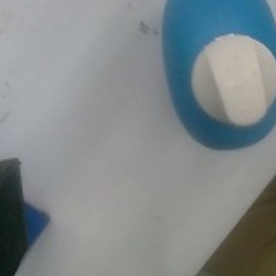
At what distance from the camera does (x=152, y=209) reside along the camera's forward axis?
1.201 ft

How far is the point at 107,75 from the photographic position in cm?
34.6

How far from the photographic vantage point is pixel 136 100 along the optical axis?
1.141ft

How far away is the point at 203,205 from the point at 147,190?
5.2 cm

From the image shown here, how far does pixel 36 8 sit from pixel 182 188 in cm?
19.5

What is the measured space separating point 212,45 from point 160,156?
0.689 feet

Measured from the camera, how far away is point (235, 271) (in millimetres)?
524

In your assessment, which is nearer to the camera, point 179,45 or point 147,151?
point 179,45

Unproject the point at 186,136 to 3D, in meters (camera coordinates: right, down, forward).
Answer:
(0.042, -0.001, 0.350)

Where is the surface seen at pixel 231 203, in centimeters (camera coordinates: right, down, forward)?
(8.4, 5.9, 35.9)

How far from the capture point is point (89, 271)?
1.257 ft

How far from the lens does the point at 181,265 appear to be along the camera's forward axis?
1.231 ft

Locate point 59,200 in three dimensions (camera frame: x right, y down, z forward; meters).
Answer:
(-0.071, 0.056, 0.371)

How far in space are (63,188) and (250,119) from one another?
0.25 meters

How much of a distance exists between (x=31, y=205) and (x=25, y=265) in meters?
0.06

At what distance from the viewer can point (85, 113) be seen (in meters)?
0.35

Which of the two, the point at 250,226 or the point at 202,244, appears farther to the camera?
the point at 250,226

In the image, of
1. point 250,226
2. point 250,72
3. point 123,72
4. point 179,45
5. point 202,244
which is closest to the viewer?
point 250,72

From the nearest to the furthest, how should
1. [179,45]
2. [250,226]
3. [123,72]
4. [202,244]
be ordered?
[179,45]
[123,72]
[202,244]
[250,226]

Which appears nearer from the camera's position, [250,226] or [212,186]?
[212,186]

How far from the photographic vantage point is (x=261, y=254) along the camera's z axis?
50.4 centimetres

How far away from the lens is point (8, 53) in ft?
1.14

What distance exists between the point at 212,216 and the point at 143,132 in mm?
99
